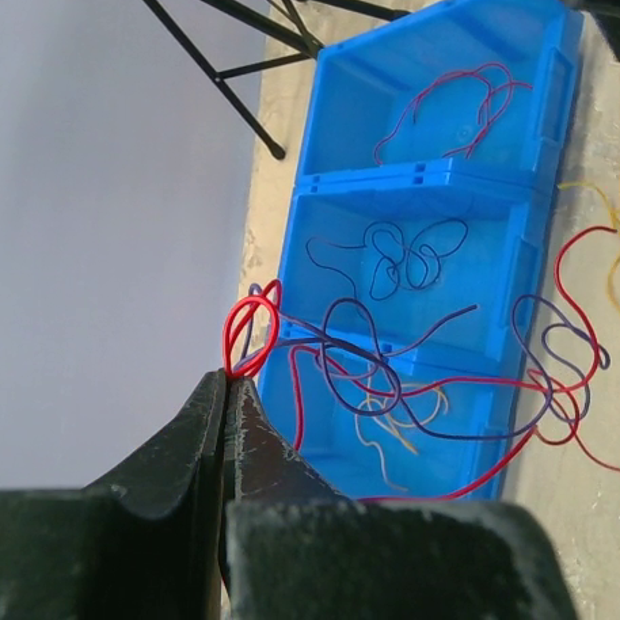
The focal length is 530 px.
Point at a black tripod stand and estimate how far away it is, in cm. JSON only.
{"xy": [227, 6], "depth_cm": 63.9}
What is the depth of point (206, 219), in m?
0.867
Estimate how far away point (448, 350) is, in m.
0.432
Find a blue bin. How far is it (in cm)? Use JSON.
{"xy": [372, 73], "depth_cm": 57.7}
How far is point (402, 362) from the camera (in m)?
0.422
